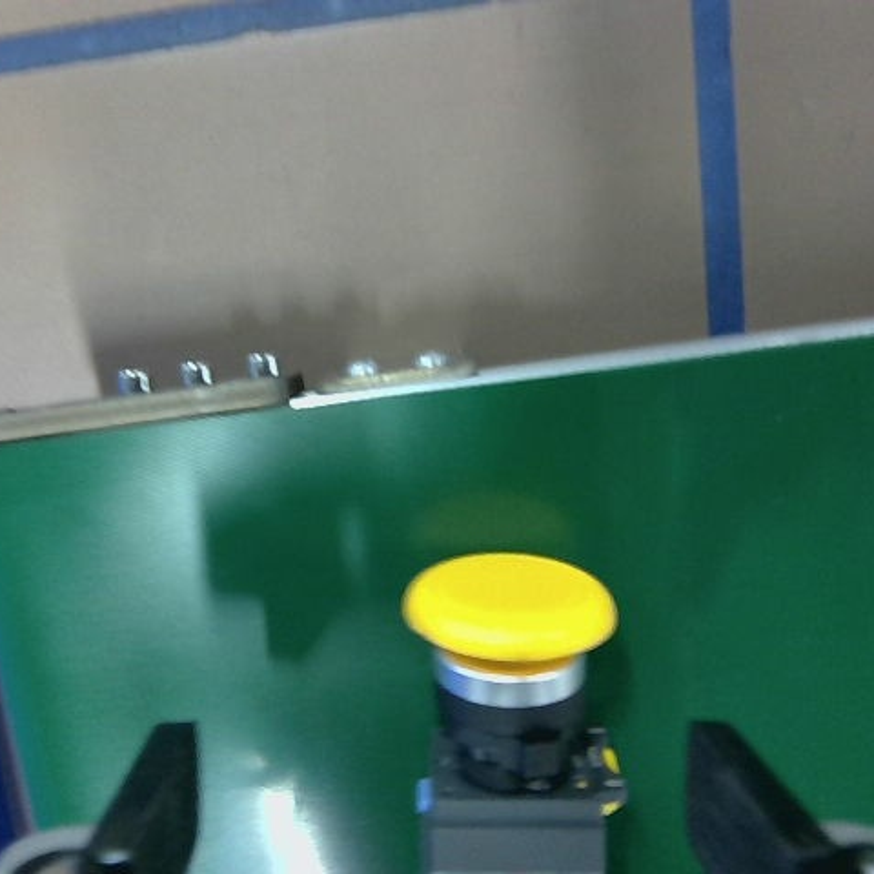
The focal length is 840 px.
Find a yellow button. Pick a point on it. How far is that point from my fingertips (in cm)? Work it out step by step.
Where the fingertips would meet: pixel (450, 743), depth: about 16.0 cm
Yellow button: pixel (516, 610), depth: about 16.7 cm
Forward = object depth - fingertip depth = 16.7 - 16.0 = 0.7 cm
Right of the fingertips: about 1.3 cm
Down from the fingertips: about -2.4 cm
Total distance = sqrt(forward^2 + right^2 + down^2) = sqrt(0.7^2 + 1.3^2 + (-2.4)^2) = 2.8 cm
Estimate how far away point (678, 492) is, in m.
0.177
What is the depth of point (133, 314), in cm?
24.5
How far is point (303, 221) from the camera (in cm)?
23.8
